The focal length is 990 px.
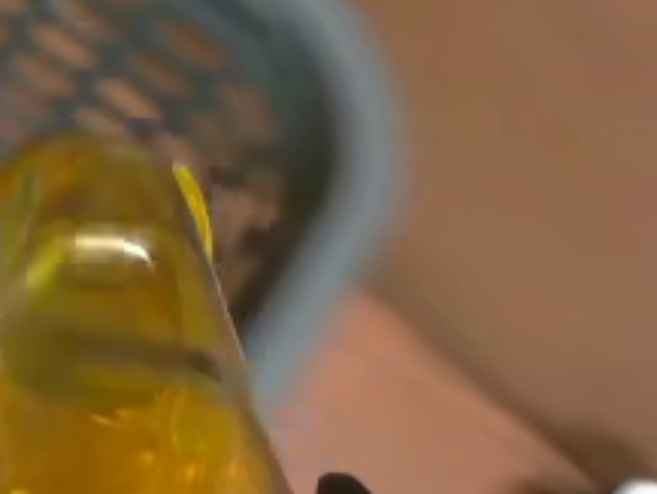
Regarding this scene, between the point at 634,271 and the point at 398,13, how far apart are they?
7.46 inches

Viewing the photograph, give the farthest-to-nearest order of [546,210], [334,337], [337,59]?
[334,337]
[546,210]
[337,59]

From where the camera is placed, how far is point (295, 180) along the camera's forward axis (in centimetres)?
33.8

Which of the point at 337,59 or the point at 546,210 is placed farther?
the point at 546,210

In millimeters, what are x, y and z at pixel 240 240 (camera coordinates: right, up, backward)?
(-31, 2, -345)

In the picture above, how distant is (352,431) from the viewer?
63.8cm

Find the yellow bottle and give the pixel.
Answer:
(77, 362)

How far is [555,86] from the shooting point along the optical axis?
1.681ft

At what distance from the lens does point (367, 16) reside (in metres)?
0.527

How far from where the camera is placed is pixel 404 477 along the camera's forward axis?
0.649 meters

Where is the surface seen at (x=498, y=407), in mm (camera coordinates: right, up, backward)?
(105, -105, -708)

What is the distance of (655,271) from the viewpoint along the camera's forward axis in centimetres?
57.4

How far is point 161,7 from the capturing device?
0.348m

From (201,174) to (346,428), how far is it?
11.50 inches

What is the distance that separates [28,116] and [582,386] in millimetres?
400

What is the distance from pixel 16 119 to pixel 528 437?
1.417ft

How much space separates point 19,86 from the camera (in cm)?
40.8

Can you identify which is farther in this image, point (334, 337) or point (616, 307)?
point (334, 337)
